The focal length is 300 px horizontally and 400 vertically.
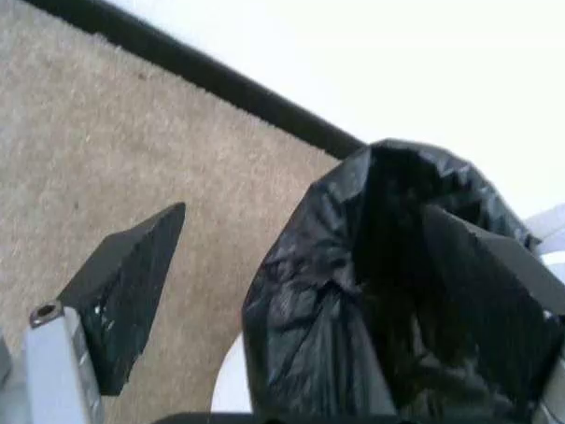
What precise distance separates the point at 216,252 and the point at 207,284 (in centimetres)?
3.9

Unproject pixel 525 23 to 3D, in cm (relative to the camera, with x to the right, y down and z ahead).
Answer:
(37.6, -21.8, 47.1)

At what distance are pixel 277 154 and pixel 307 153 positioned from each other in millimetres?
73

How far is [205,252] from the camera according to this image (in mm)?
426

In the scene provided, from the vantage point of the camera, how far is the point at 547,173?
2.314ft

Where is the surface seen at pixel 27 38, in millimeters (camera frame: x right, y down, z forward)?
(-357, -182, 416)

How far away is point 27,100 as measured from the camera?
0.384m

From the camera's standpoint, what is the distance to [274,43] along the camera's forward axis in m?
0.490

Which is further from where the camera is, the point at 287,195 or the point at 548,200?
the point at 548,200

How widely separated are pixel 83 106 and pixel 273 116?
0.311 meters

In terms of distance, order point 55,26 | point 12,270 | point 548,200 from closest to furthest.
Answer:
point 12,270 < point 55,26 < point 548,200

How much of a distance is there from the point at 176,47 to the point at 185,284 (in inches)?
11.50

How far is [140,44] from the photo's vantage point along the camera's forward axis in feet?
1.589

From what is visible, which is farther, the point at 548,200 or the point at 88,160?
the point at 548,200

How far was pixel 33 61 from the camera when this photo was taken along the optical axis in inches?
16.05

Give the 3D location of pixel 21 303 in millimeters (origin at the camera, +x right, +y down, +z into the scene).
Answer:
(-267, 70, 302)

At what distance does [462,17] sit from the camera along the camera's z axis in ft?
1.523

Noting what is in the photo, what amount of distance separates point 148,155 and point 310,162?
30.8 cm

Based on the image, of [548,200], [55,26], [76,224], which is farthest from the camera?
[548,200]

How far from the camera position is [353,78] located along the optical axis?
0.536m

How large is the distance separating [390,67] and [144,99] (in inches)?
16.18

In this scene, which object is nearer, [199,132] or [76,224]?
[76,224]

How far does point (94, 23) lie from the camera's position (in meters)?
0.459
